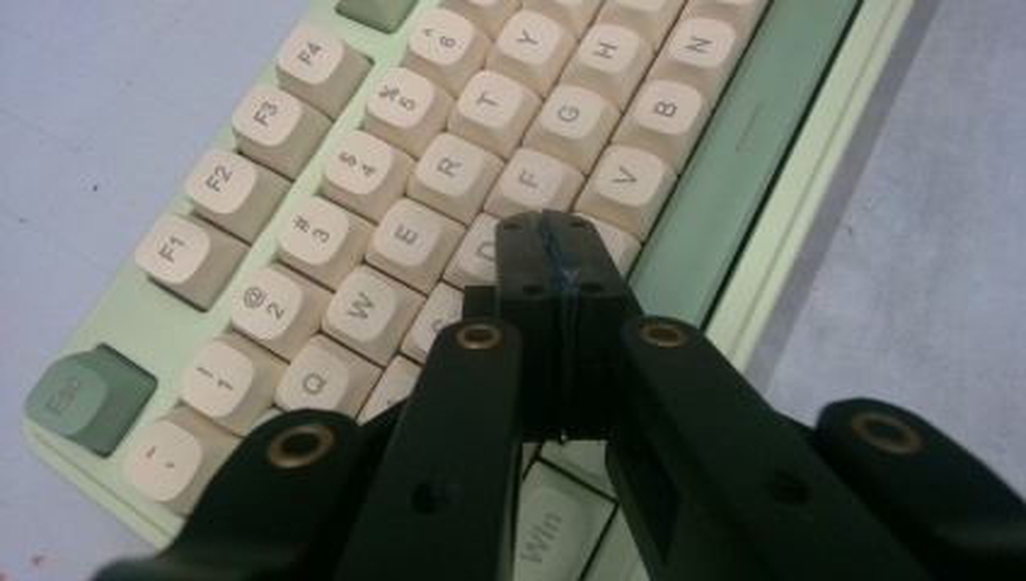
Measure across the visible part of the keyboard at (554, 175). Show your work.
Physical size: about 19.6 cm
Opposite edges: (91, 318), (877, 76)
Apparent size = sqrt((877 - 91)^2 + (318 - 76)^2) = 822 px
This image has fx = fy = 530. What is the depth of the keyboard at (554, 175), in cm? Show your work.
Distance = focal length * physical size / apparent size = 530 * 19.6 / 822 = 12.6 cm
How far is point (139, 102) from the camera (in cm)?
18.8
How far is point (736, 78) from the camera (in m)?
0.122
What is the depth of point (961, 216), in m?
0.128
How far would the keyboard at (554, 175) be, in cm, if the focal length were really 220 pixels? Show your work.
Distance = focal length * physical size / apparent size = 220 * 19.6 / 822 = 5.2 cm
